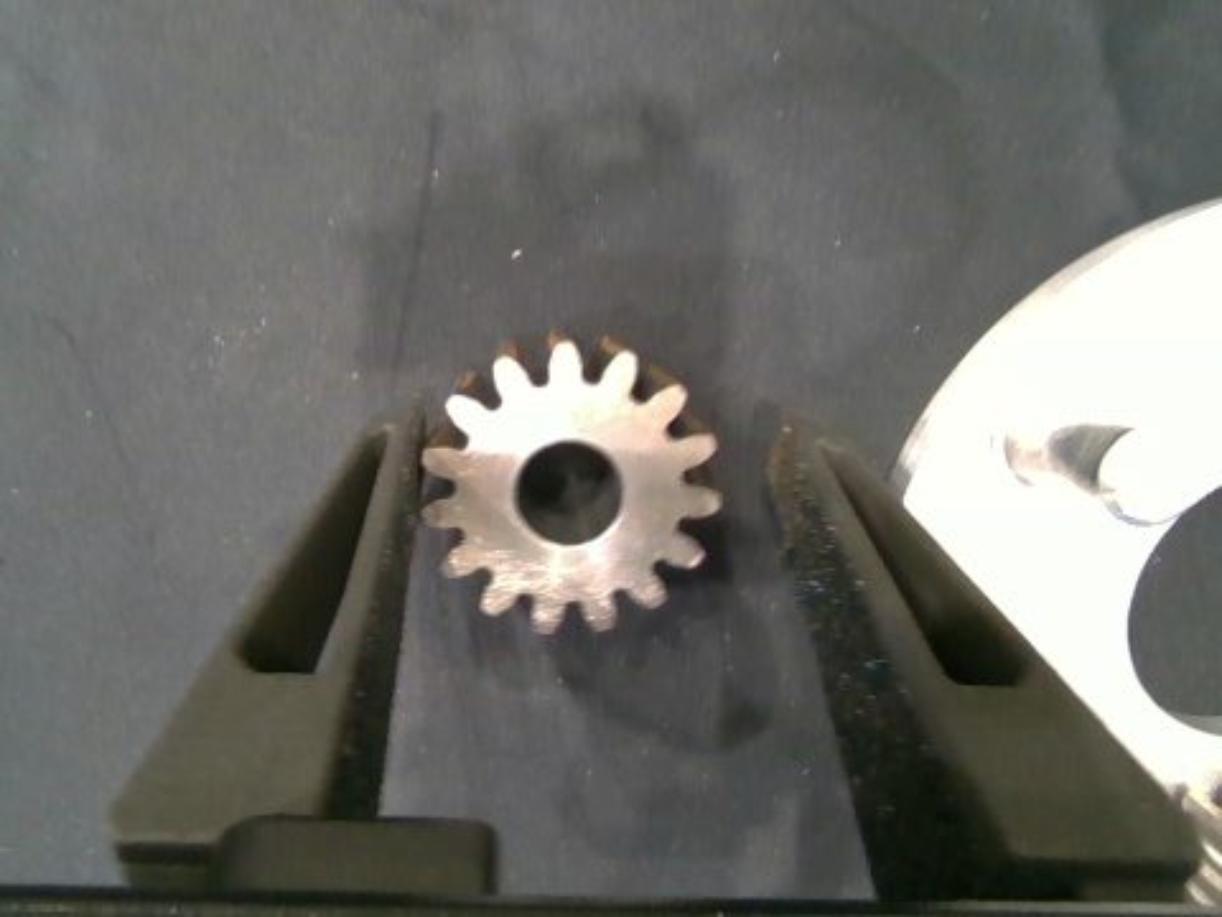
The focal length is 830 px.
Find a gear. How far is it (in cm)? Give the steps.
Location: (566, 419)
Opposite edges: (563, 342), (576, 601)
Span in pixels = sqrt((576 - 563)^2 + (601 - 342)^2) = 259 px
Physical span ≈ 4.0 cm
Distance = focal length * physical span / span in pixels = 830 * 4.0 / 259 = 12.8 cm
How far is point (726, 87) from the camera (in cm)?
12.7
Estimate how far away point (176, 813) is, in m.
0.065
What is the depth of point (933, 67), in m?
0.127
